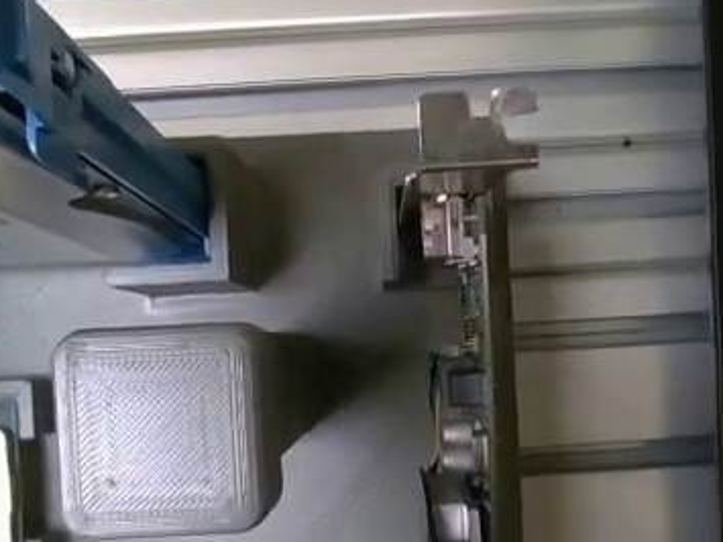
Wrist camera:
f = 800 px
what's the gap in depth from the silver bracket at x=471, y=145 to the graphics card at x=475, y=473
Just about 3.6 centimetres.
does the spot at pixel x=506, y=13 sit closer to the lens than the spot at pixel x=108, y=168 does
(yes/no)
No
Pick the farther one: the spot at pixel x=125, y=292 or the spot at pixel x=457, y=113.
The spot at pixel x=125, y=292 is the more distant one.
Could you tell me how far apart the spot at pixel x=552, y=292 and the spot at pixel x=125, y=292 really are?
Just about 13.2 centimetres.
